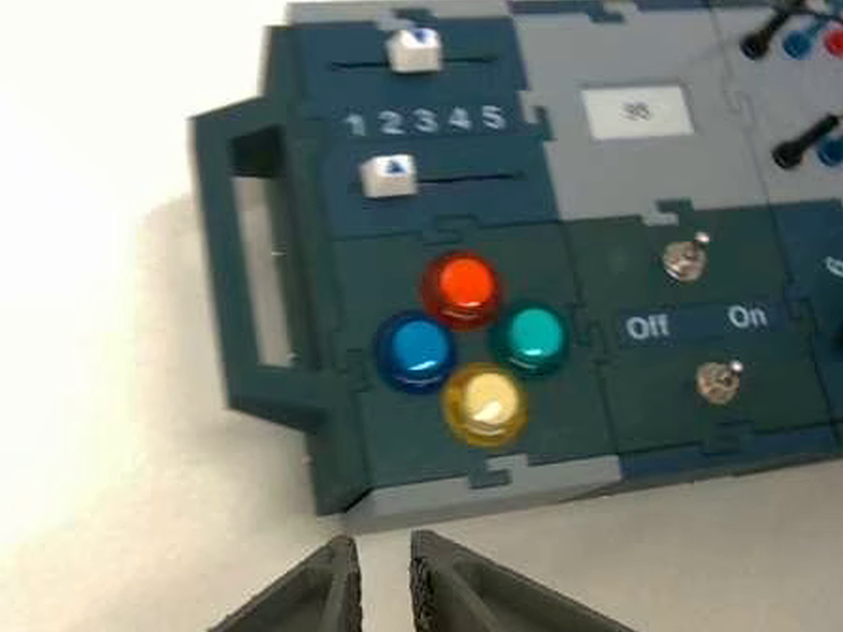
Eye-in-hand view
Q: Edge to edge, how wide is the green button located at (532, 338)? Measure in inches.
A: 1.0 inches
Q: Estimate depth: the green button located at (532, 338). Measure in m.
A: 0.315 metres
